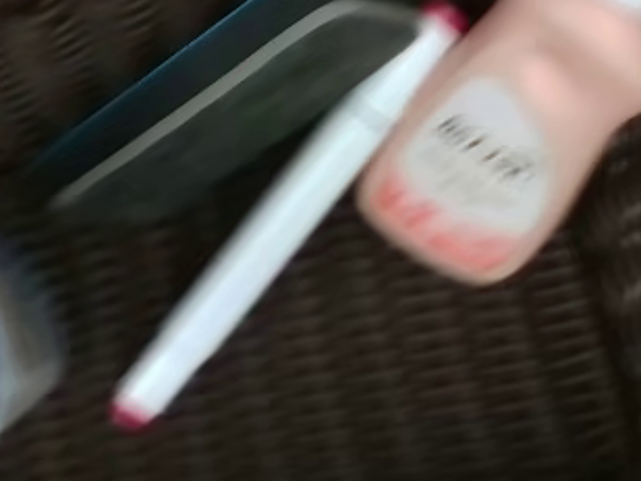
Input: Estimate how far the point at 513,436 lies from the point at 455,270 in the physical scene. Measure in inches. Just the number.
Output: 2.8
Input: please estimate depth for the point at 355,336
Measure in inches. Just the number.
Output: 14.7
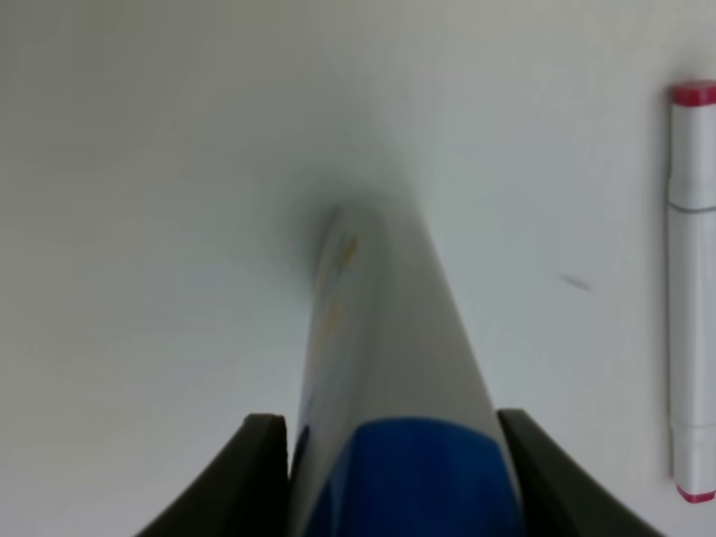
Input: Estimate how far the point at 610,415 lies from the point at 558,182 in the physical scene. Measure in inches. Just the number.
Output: 3.5
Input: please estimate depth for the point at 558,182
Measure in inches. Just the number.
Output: 8.0
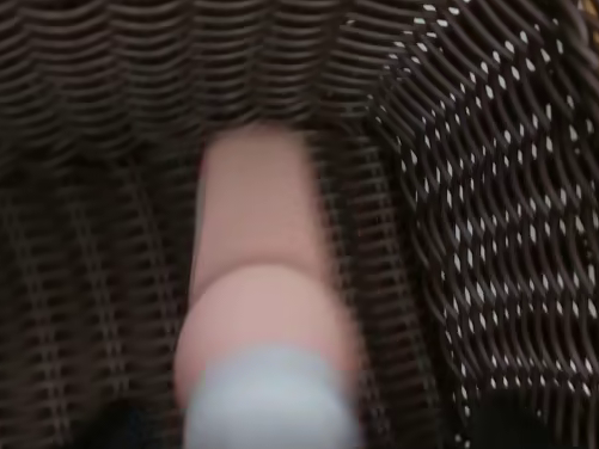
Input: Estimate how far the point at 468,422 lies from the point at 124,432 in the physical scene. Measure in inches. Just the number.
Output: 7.2
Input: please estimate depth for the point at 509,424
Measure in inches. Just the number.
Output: 4.1
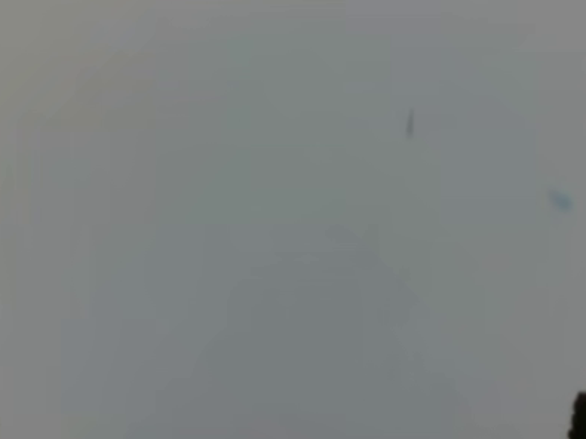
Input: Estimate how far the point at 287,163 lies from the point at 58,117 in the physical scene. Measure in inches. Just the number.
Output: 3.9
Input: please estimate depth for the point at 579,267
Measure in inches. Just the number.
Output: 15.1
